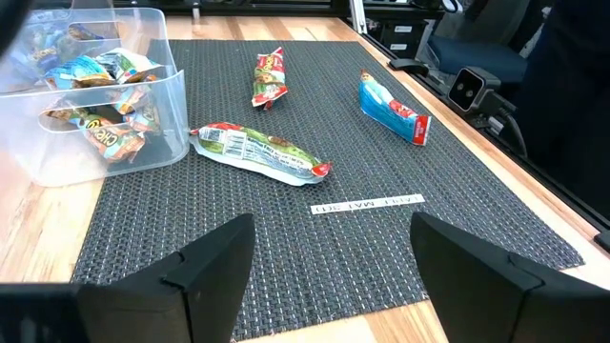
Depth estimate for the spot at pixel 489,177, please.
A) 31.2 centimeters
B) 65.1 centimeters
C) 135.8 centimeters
A)

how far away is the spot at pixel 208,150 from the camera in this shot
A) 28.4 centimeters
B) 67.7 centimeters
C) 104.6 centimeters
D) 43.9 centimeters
A)

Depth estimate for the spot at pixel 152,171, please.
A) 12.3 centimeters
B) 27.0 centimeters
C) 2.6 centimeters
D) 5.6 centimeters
B)

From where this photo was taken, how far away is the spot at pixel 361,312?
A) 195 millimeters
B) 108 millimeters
A)

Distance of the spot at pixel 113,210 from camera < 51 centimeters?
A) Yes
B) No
A)

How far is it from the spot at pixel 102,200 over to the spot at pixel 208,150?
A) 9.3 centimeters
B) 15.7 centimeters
A)

